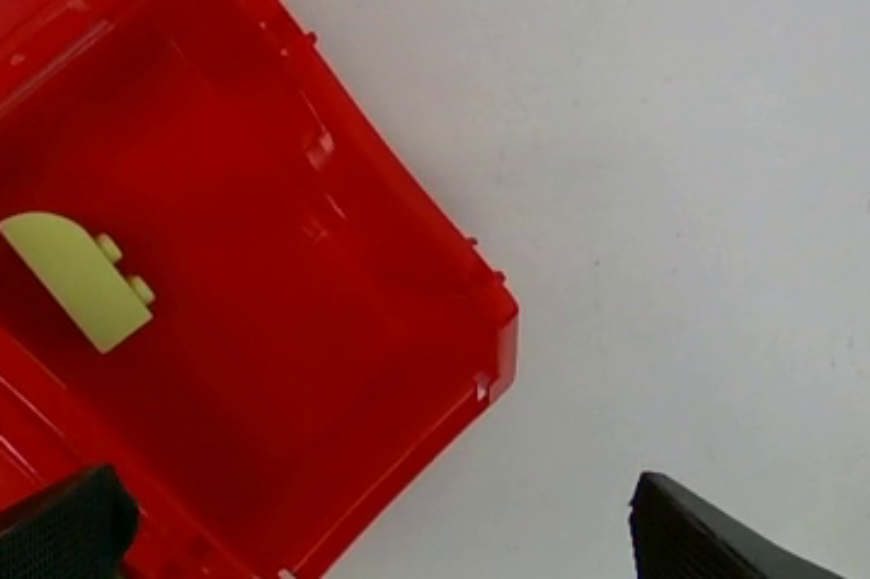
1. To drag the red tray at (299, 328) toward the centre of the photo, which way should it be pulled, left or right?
right
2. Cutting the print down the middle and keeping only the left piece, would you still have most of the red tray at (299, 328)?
yes
